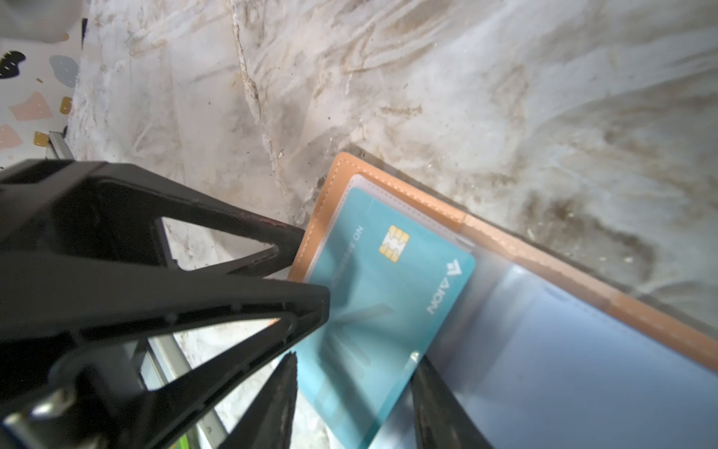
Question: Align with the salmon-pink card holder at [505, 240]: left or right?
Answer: right

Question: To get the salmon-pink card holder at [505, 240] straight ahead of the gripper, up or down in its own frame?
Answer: Shift up.

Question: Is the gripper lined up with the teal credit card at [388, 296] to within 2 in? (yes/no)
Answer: yes

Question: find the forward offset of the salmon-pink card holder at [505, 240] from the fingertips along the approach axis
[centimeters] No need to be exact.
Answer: 1 cm along the approach axis.

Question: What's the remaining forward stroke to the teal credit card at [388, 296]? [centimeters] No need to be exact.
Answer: The teal credit card at [388, 296]: 1 cm.

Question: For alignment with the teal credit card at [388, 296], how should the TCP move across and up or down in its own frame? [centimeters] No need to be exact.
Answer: Go 1 cm to the right and 2 cm up.

